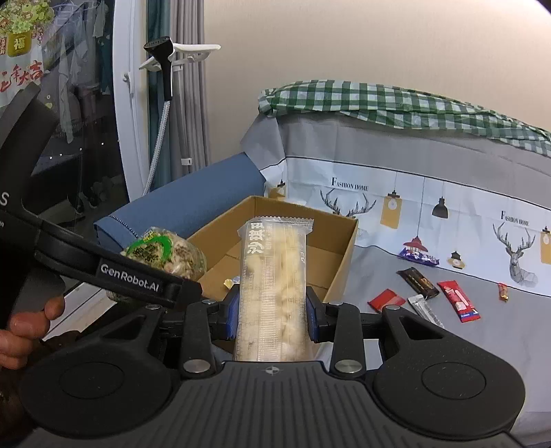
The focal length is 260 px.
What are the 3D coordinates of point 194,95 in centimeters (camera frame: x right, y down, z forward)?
(-36.8, -63.0, 105.2)

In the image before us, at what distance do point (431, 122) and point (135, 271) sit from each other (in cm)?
86.9

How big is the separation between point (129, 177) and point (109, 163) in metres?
0.221

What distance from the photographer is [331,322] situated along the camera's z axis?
9.4 centimetres

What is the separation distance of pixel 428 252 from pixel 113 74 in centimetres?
146.0

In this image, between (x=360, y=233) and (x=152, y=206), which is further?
(x=360, y=233)

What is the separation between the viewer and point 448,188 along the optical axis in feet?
2.221

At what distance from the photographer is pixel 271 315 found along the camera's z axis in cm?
12.0

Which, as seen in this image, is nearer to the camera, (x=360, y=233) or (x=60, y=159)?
(x=360, y=233)

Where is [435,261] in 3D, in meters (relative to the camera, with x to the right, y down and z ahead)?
(0.433, 0.083, 0.584)

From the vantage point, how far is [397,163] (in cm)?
74.6

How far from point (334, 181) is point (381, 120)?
10.34 inches

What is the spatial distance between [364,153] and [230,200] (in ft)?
1.519

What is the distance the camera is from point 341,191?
833 millimetres

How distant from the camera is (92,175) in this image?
1293mm

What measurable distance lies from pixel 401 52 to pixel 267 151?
2.122 ft

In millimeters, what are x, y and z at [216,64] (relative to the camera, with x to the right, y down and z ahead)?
(-272, -799, 1032)

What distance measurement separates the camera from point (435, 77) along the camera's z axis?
679mm

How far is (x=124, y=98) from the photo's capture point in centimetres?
96.5

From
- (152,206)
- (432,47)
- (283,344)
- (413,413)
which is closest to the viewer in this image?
(413,413)

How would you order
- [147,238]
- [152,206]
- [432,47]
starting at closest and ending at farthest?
[147,238] < [152,206] < [432,47]

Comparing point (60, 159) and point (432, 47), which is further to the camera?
point (60, 159)

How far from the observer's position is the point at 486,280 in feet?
1.708
